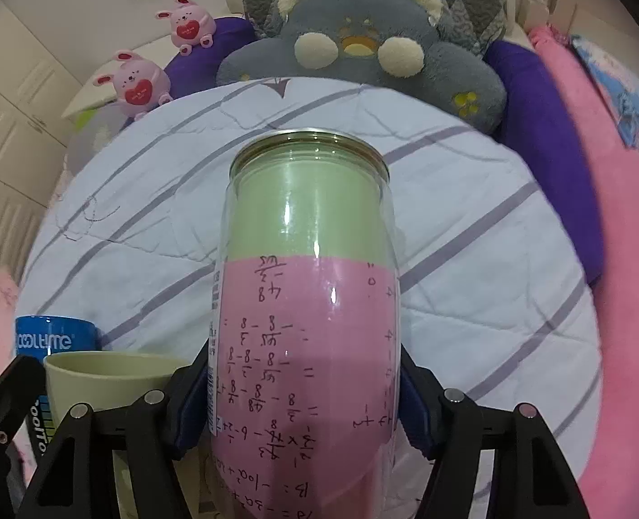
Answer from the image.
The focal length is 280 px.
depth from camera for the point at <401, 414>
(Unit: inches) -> 3.2 inches from the camera.
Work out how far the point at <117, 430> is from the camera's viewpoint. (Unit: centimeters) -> The depth is 5.4 centimeters.
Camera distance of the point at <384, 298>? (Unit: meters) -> The camera is 0.086 meters from the point at <384, 298>.
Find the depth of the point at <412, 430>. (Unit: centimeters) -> 7.2 centimeters, roughly.
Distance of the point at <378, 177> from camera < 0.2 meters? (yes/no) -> Yes
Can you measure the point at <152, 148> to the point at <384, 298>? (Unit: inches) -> My estimate is 8.3 inches.
